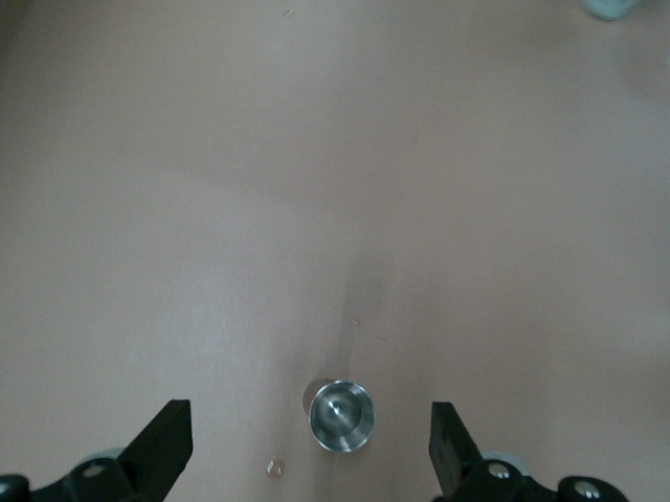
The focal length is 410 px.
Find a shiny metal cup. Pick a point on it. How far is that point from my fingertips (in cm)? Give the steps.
Where the fingertips would meet: at (313, 408), depth ≈ 16.4 cm
Shiny metal cup: at (340, 410), depth ≈ 30.0 cm
Forward = object depth - fingertip depth = 30.0 - 16.4 = 13.6 cm
Right of the fingertips ≈ 1.2 cm
Down from the fingertips ≈ 5.3 cm
Straight-line distance = √(forward² + right² + down²) = √(13.6² + 1.2² + 5.3²) = 14.6 cm
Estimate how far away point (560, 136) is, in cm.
52.0
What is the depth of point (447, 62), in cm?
52.3
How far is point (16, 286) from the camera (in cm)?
37.9
